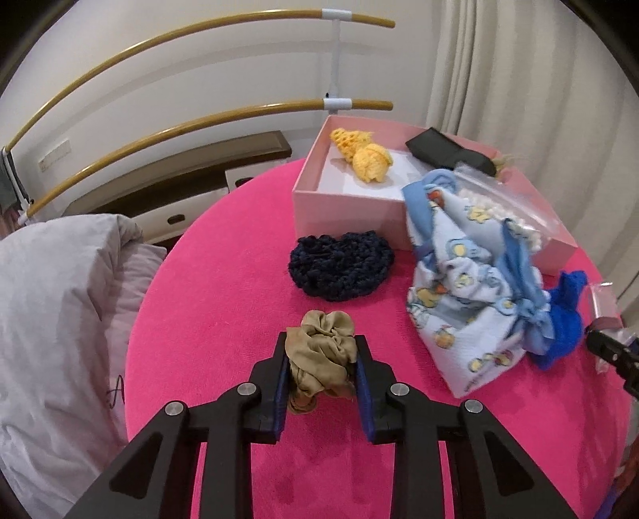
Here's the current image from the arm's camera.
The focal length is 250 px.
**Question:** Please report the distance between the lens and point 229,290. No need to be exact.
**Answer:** I'd estimate 18 cm.

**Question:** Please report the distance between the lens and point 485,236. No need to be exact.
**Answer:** I'd estimate 11 cm.

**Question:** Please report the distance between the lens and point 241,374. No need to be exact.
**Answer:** I'd estimate 14 cm.

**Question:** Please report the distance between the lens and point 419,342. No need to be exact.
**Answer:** I'd estimate 15 cm.

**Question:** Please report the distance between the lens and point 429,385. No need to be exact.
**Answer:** I'd estimate 13 cm.

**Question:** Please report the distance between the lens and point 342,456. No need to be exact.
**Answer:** I'd estimate 11 cm.

